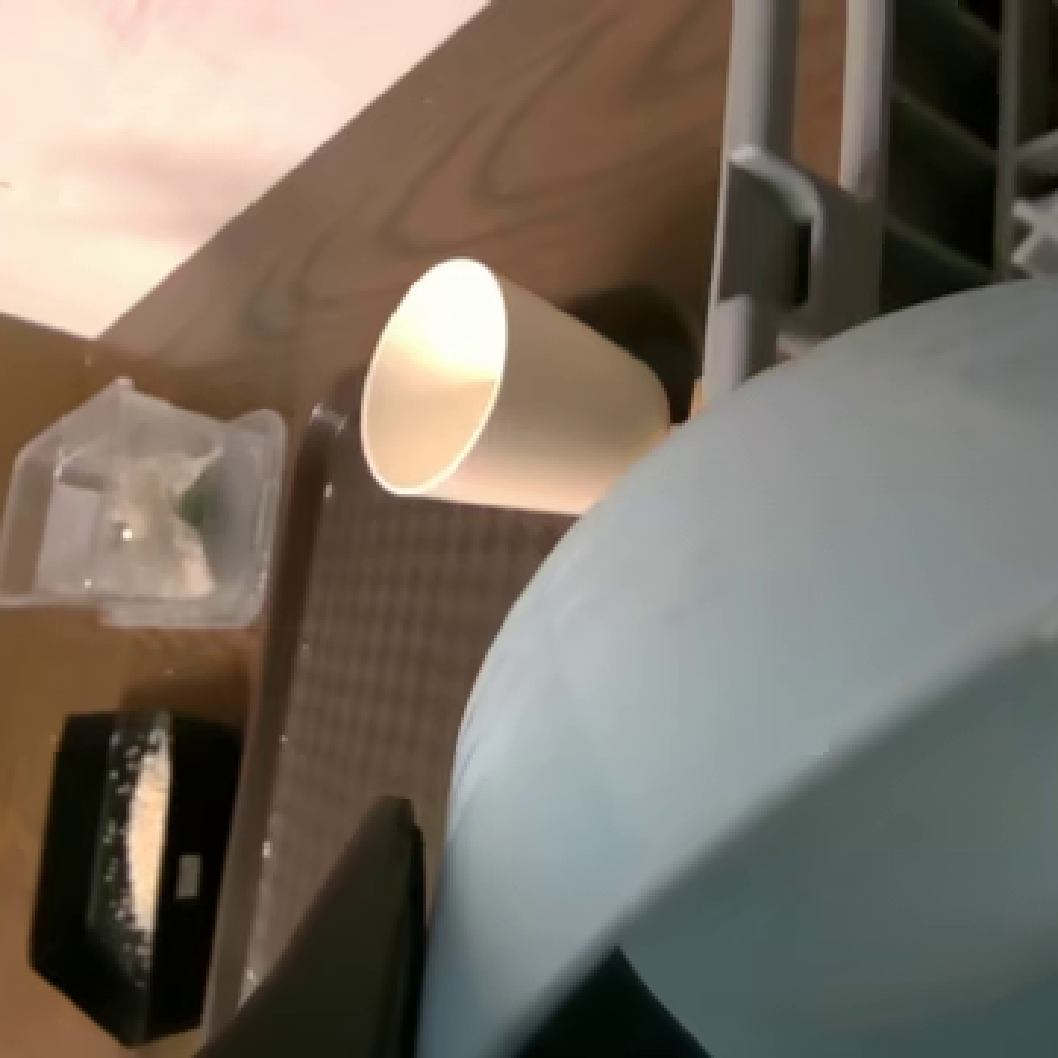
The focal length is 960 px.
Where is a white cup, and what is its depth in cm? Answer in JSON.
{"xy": [515, 409], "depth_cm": 27.3}
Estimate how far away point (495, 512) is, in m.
0.399
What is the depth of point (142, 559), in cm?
62.6
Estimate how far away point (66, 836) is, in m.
0.747
